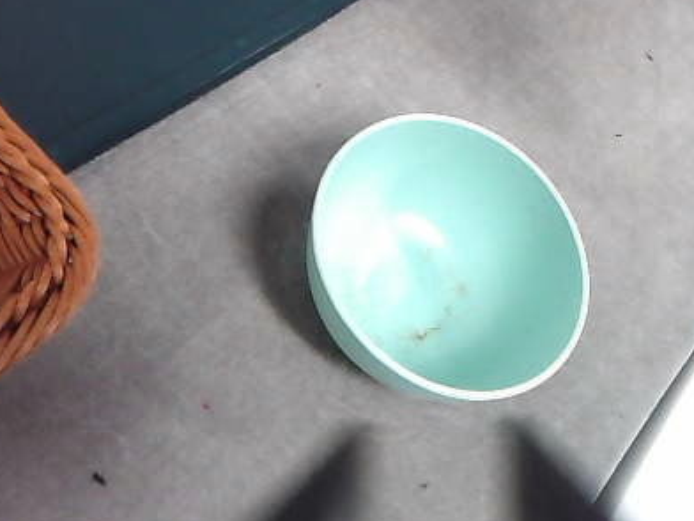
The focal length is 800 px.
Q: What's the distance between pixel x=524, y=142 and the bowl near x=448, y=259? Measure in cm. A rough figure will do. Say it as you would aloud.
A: Ten centimetres.
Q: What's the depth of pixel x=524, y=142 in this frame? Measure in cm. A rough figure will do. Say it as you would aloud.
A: Forty-two centimetres.
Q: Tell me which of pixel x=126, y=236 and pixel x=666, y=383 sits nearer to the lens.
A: Pixel x=126, y=236.
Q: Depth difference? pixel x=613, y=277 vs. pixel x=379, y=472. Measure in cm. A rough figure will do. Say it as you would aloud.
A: Eight centimetres.
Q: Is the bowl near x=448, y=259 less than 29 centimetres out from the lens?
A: No.
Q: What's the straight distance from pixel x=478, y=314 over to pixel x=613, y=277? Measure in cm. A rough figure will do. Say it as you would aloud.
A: Ten centimetres.
